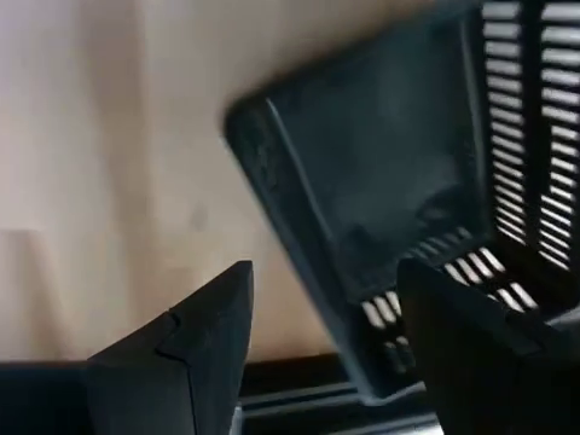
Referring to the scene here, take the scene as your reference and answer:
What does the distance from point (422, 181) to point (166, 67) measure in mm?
122

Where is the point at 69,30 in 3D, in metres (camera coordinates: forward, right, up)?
(0.126, -0.071, 0.060)

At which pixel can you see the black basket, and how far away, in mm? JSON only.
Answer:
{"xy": [421, 181], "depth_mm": 186}

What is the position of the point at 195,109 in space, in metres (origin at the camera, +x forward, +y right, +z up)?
(0.150, -0.036, 0.041)

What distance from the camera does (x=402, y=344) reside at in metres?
0.198

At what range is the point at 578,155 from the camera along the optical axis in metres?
0.153

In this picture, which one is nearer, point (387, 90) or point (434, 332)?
point (434, 332)

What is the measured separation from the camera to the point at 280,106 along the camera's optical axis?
0.511ft

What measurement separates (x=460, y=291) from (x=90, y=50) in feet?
0.440

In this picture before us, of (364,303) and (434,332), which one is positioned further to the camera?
(364,303)

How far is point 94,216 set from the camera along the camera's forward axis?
0.162m

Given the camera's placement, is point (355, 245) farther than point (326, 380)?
No

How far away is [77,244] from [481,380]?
15.8cm

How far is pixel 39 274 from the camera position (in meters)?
0.170

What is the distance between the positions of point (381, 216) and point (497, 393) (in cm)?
13.0

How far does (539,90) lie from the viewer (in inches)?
6.01

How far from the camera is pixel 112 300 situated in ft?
0.611

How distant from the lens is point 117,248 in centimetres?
17.3
